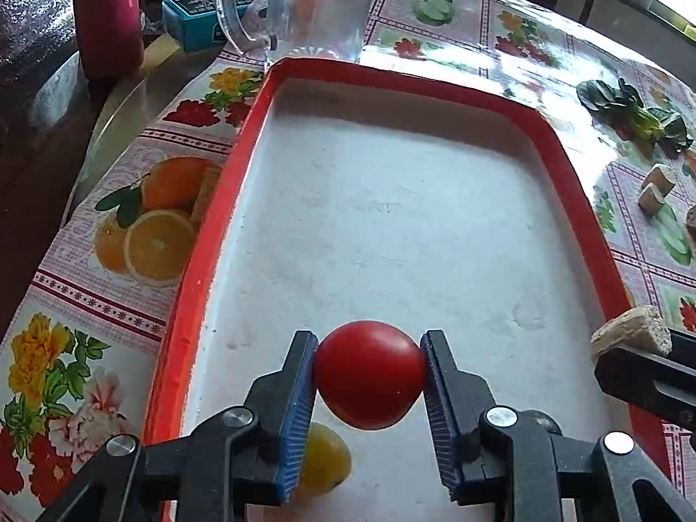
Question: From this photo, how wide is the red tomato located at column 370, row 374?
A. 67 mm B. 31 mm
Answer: B. 31 mm

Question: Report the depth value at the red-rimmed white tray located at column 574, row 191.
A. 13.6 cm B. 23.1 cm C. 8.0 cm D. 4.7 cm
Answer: B. 23.1 cm

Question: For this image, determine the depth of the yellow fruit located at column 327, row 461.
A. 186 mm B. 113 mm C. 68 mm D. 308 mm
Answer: B. 113 mm

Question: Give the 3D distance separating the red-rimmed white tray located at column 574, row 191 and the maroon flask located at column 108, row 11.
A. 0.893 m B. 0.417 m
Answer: B. 0.417 m

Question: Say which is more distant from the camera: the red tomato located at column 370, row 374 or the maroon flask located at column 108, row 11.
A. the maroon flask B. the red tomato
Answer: A. the maroon flask

